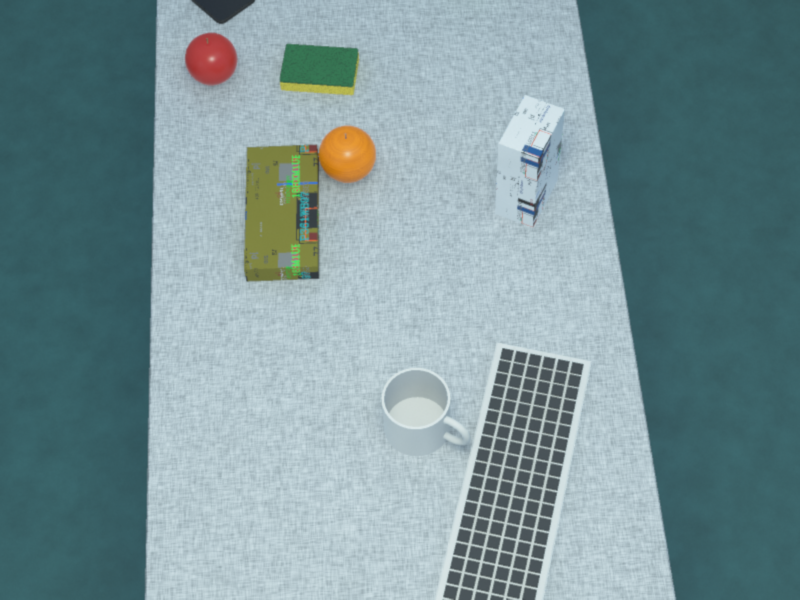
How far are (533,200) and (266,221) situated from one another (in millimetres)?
375

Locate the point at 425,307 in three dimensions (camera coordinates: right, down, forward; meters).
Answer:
(0.035, 0.010, 2.109)

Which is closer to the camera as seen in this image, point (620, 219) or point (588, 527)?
point (588, 527)

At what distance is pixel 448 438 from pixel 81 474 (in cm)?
113.4

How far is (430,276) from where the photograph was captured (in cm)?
213.5

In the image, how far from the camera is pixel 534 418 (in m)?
2.00

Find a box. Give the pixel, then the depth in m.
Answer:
[282,213], 2.154 m

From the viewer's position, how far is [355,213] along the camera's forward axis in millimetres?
2192

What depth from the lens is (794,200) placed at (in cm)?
316.1

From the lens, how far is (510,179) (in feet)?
6.88

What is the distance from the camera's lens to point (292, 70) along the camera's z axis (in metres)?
2.30

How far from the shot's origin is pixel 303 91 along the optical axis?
230.4 centimetres

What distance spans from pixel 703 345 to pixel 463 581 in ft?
4.09

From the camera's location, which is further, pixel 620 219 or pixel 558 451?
pixel 620 219

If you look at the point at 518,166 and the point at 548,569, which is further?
the point at 518,166

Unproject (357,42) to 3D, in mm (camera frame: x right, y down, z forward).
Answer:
(-65, -396, 2354)

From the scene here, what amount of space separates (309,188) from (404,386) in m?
0.35

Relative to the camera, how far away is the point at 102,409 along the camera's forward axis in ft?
9.70

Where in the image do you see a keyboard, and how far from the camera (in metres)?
(515, 477), 1.960 metres
